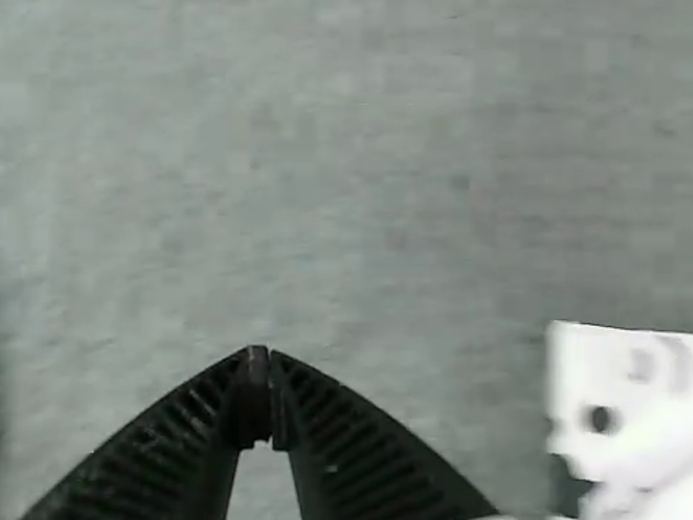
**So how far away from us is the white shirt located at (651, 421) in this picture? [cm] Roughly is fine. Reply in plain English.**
The white shirt located at (651, 421) sits about 25 cm away.

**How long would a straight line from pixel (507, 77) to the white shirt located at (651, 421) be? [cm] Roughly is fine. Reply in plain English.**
Around 14 cm.

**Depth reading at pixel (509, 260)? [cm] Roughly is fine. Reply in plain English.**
Estimated at 25 cm.

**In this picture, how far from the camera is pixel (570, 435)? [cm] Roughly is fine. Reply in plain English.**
I'd say 25 cm.

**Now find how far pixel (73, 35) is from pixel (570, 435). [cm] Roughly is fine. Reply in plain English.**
24 cm or so.

